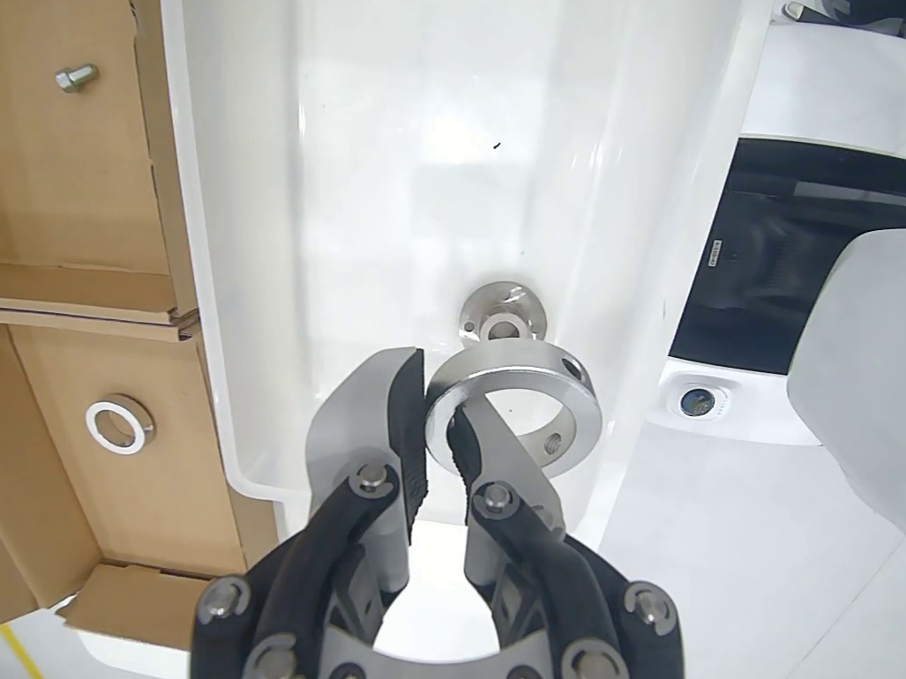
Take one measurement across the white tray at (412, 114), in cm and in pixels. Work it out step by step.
Actual span ≈ 21.7 cm
Edges: (189, 231), (707, 231)
Span in the image = 707 - 189 = 518 px
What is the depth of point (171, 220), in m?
0.21
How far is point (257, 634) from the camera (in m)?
0.06
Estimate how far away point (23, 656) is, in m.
1.97
